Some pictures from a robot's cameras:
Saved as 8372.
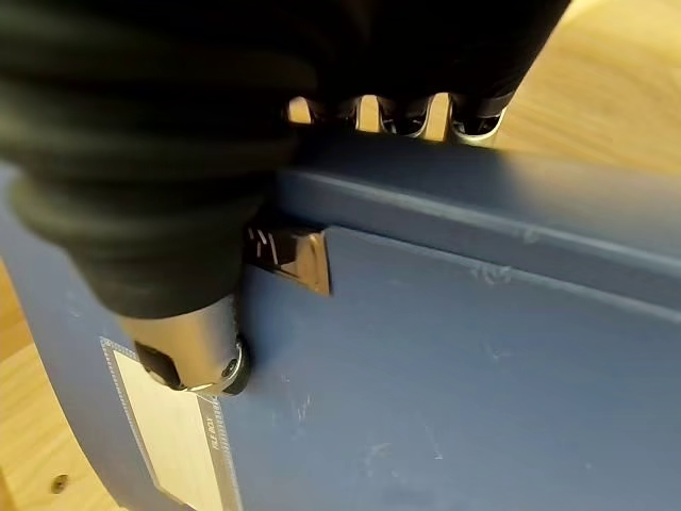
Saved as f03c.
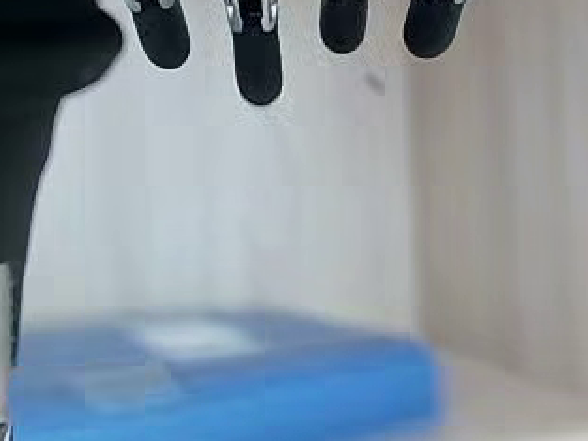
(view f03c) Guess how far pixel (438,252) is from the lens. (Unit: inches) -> 19.5
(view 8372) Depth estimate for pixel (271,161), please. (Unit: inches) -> 2.8
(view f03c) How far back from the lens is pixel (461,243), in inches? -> 18.5
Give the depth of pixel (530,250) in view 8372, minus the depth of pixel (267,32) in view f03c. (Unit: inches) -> -4.5
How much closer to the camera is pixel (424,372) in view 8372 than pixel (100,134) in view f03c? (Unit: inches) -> 13.0
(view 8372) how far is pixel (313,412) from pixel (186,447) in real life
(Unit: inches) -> 3.0
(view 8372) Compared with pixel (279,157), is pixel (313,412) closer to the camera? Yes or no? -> no
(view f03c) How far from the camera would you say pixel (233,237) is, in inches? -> 18.3
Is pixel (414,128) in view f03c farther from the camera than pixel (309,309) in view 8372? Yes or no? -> yes
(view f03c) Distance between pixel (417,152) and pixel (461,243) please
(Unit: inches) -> 3.6
